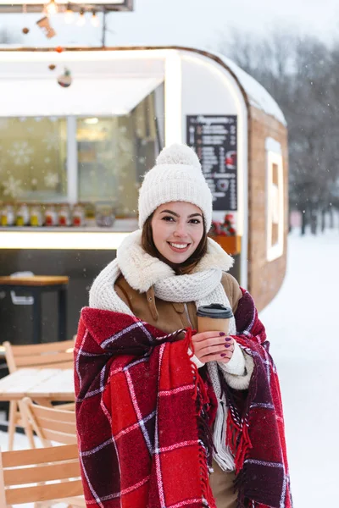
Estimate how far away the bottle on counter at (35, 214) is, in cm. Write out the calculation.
Opposite edges: (36, 204), (36, 226)
Real span ≈ 21.2 cm
Span in the image = 226 - 204 = 22 px
Focal length ≈ 760 px
Depth = focal length * real span / span in the image = 760 * 21.2 / 22 = 732.4 cm
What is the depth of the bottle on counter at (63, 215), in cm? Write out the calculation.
Opposite edges: (62, 204), (64, 226)
Real span ≈ 21.1 cm
Span in the image = sqrt((64 - 62)^2 + (226 - 204)^2) = 22 px
Depth = focal length * real span / span in the image = 760 * 21.1 / 22 = 728.9 cm
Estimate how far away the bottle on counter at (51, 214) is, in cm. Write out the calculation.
Opposite edges: (50, 204), (50, 226)
Real span ≈ 20.5 cm
Span in the image = 226 - 204 = 22 px
Depth = focal length * real span / span in the image = 760 * 20.5 / 22 = 708.2 cm
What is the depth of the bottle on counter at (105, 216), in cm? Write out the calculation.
Opposite edges: (105, 201), (105, 227)
Real span ≈ 24.6 cm
Span in the image = 227 - 201 = 26 px
Depth = focal length * real span / span in the image = 760 * 24.6 / 26 = 719.1 cm
